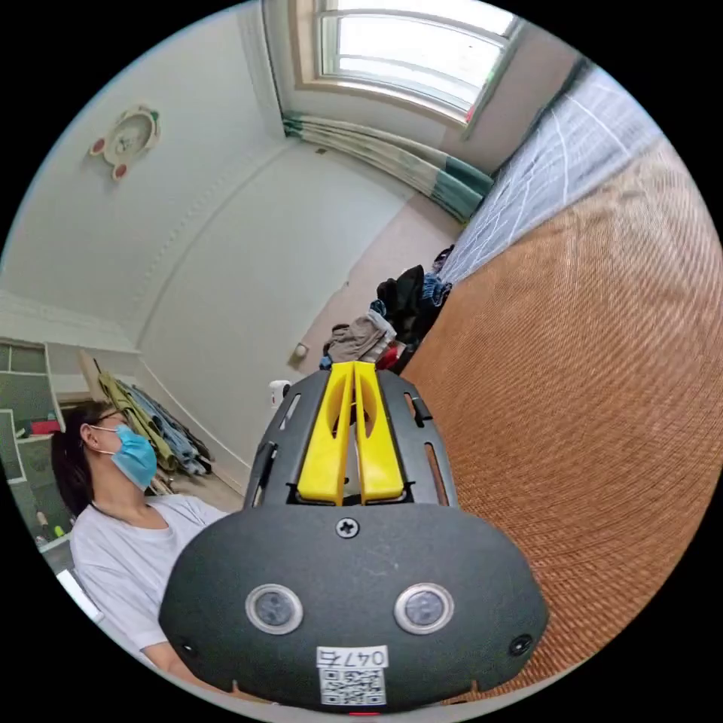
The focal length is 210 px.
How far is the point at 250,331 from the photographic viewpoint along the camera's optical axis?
190.0 centimetres

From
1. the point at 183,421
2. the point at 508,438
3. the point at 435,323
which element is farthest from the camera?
the point at 183,421

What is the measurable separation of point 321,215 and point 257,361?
5.512ft

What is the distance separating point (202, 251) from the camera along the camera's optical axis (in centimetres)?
184.5

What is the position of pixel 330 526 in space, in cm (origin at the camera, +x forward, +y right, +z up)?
(4.5, -0.8, -4.0)

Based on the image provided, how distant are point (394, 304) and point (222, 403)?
78.77 inches

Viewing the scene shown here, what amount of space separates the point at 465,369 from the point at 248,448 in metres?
2.21

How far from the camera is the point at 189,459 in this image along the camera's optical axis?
52.10 inches

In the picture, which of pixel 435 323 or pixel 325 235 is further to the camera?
pixel 325 235

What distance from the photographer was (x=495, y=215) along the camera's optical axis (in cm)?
76.1

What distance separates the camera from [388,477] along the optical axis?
0.07 meters

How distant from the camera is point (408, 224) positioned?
1.90 metres

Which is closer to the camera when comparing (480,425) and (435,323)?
(480,425)

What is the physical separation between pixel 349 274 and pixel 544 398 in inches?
79.24

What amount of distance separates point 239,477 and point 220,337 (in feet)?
4.86

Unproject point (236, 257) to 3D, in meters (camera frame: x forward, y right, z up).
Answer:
(1.875, -1.375, 1.228)

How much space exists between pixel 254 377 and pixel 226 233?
1.75 m

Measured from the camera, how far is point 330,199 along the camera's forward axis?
1.89 meters

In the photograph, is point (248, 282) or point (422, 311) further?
point (248, 282)

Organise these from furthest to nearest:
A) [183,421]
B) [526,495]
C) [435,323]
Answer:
[183,421] > [435,323] > [526,495]

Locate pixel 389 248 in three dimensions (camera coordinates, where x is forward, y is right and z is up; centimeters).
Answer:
(190.9, 27.8, 121.2)

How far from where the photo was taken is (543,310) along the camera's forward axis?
0.23m

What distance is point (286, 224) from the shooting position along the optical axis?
1892 millimetres
